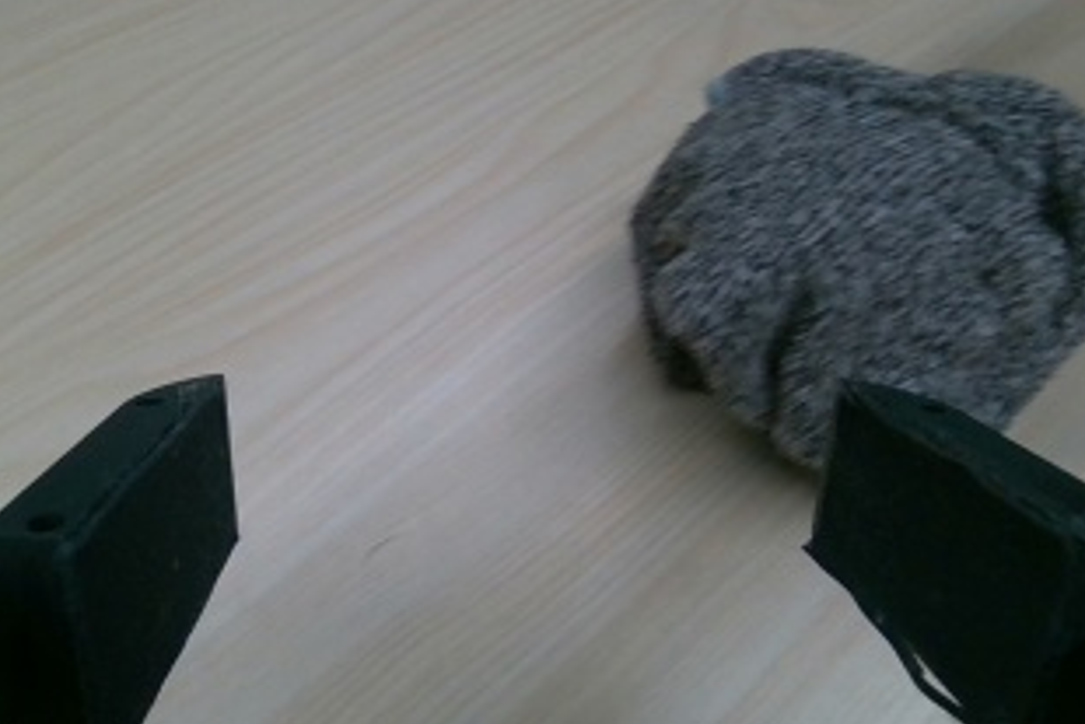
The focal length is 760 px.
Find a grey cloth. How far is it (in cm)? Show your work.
Position in the image: (897, 222)
Opposite edges: (694, 125), (1057, 363)
Apparent size = sqrt((1057 - 694)^2 + (363 - 125)^2) = 434 px
Actual size ≈ 8.8 cm
Distance from the camera = focal length * actual size / apparent size = 760 * 8.8 / 434 = 15.4 cm
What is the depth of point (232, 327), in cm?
21.0
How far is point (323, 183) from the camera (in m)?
0.24
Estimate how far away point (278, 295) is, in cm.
21.7
